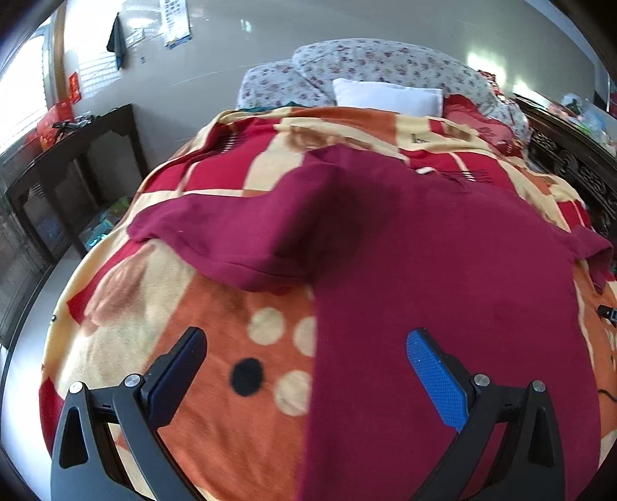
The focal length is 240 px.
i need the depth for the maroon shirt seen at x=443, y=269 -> Approximately 21.5 cm
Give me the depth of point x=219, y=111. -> Approximately 110.4 cm
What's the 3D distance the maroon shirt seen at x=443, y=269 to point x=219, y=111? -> Approximately 139.6 cm
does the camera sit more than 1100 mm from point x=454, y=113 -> No
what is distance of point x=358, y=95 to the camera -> Approximately 67.1 cm
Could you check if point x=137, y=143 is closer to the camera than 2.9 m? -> Yes
